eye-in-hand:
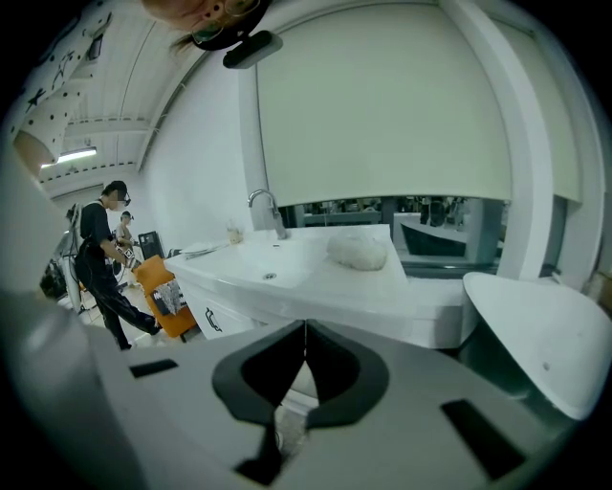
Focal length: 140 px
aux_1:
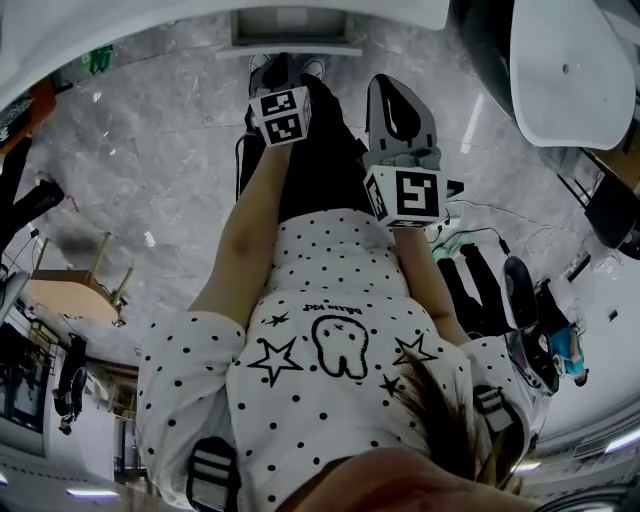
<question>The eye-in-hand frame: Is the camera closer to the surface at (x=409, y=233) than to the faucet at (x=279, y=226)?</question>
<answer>no</answer>
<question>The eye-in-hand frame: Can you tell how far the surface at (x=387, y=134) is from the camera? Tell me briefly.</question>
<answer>Depth: 575 mm.</answer>
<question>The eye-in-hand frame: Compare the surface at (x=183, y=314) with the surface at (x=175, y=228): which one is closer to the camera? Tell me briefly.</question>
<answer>It looks like the surface at (x=183, y=314) is nearer.</answer>
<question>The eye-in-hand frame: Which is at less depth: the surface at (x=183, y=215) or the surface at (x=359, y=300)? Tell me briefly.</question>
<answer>The surface at (x=359, y=300) is in front.</answer>
